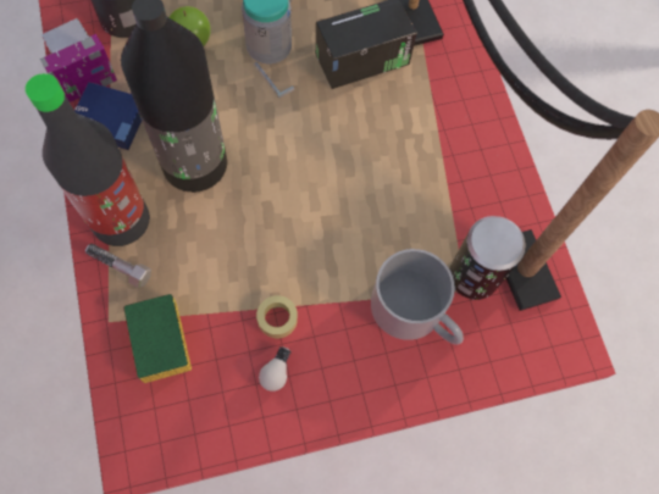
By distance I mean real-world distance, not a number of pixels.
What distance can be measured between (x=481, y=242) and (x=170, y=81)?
0.38 meters

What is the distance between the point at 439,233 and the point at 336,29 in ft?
1.01

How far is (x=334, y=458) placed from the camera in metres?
1.69

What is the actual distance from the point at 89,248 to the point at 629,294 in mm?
1441

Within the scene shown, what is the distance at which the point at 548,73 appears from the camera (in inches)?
28.41

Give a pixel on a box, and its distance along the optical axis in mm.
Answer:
(364, 43), 967 mm

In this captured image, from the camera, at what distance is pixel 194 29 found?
3.260 ft

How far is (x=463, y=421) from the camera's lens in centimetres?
172.8

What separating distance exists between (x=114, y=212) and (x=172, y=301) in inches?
4.94

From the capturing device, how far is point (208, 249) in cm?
93.0

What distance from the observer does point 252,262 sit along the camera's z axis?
36.43 inches

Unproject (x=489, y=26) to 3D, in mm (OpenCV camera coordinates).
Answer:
(478, -658, 2155)

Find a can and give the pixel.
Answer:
(486, 256)

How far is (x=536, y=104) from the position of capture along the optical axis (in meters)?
0.77

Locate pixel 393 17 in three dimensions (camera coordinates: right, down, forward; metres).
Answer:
(0.087, -0.312, 0.984)

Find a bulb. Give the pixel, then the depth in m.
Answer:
(275,371), 0.844 m

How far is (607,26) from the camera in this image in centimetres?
217.0
